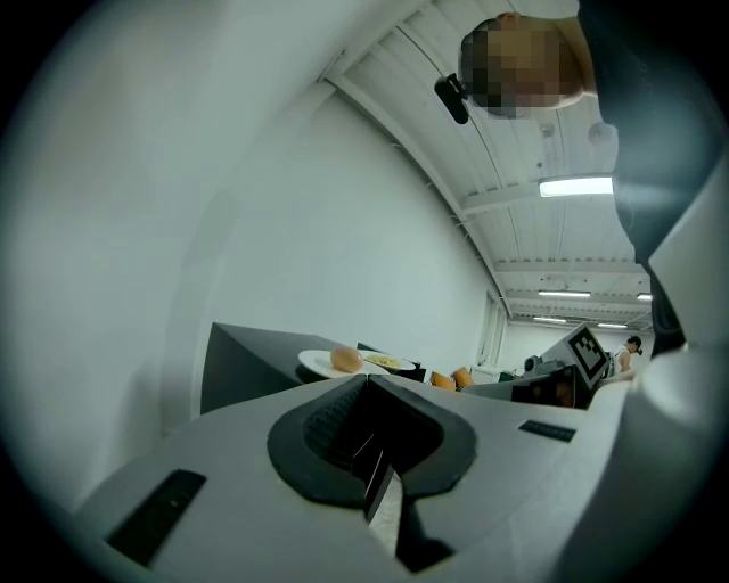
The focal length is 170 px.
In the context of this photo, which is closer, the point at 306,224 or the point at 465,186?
the point at 306,224

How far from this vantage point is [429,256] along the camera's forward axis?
1601 mm

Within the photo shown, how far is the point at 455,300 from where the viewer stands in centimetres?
196.5

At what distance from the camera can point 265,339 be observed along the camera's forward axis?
1.077ft

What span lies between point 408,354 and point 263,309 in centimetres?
118.7

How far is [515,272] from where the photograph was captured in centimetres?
253.3

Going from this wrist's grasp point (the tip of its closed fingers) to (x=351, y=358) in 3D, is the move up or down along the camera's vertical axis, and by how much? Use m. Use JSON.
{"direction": "down", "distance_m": 0.053}

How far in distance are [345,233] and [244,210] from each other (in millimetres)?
570

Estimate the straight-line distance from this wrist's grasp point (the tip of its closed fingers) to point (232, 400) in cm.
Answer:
29.2

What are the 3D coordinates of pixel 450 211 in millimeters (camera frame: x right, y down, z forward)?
(1117, -1021, 1952)

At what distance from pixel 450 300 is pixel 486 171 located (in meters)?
1.495

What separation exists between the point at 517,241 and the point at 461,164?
1.571 metres

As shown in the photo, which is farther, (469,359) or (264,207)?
(469,359)

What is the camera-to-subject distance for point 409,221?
1.411 meters

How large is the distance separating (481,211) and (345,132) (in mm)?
1691

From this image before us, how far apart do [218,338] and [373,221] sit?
1113 mm

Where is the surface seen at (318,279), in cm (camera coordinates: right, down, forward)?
(-24.2, -6.1, 91.5)

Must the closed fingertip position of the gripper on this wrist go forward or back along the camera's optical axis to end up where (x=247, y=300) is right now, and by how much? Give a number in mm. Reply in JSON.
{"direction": "forward", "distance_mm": 581}

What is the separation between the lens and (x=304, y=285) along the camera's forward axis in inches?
34.20

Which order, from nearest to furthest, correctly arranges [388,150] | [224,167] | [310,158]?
[224,167]
[310,158]
[388,150]

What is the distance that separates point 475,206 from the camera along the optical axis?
1.682 m

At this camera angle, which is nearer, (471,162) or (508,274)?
(471,162)

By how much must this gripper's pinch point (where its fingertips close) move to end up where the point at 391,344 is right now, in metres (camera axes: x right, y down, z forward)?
(0.207, 0.358, 1.165)

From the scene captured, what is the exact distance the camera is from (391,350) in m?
1.275

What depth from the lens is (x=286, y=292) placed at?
0.808 metres

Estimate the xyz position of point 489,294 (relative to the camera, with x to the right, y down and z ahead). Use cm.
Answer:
(263.6, 7.4, 313.6)

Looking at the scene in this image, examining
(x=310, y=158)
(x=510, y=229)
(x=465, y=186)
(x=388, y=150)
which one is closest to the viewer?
(x=310, y=158)
